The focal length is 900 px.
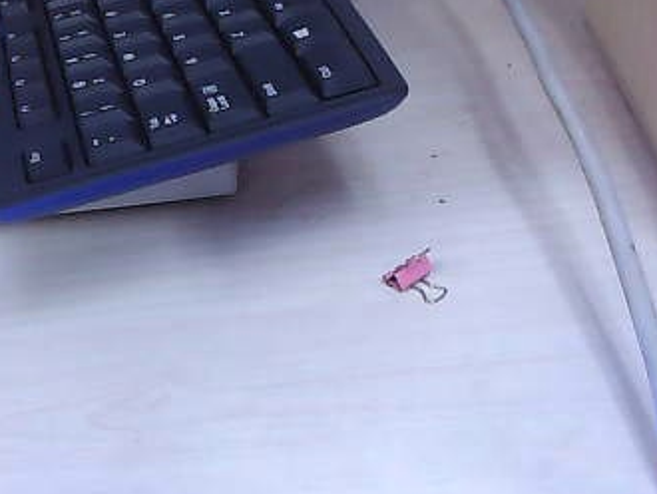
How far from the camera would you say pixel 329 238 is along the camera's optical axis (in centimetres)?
34.8

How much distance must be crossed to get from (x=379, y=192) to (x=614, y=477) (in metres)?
0.155

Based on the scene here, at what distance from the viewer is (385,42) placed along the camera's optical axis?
0.469 m

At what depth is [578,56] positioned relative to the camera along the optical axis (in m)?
0.432

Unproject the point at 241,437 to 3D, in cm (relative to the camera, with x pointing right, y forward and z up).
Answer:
(-2.7, 27.6, -5.8)

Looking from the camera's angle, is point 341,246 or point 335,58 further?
point 341,246

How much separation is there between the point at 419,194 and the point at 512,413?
11.7 cm

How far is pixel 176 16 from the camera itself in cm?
33.3

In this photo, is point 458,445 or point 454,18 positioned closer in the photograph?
point 458,445

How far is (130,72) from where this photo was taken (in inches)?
12.07

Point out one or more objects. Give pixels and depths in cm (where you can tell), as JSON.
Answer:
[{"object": "white cable", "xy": [598, 192]}, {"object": "small pink binder clip", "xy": [413, 273], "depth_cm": 32.5}, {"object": "keyboard", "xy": [142, 14], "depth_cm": 33.9}]

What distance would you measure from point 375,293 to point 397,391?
46mm

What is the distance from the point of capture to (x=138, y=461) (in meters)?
0.273

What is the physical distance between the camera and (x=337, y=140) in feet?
1.316

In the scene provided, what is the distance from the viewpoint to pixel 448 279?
12.61 inches

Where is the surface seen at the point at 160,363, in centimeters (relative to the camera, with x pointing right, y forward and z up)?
(-5.7, 30.5, -4.0)

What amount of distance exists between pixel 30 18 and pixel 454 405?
21.9cm

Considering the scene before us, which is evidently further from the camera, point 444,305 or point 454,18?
point 454,18
